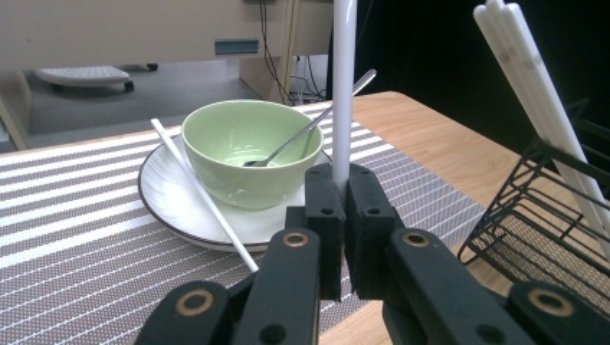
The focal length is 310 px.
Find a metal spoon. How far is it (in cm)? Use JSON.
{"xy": [285, 145], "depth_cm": 29.5}
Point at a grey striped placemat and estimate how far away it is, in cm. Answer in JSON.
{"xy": [94, 262], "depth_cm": 22.8}
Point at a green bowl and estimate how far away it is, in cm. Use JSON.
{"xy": [236, 131], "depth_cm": 31.6}
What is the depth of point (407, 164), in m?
0.398
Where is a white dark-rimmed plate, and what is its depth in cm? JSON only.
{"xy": [170, 197], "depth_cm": 27.8}
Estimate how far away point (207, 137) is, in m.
0.294
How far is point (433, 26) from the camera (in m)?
1.132
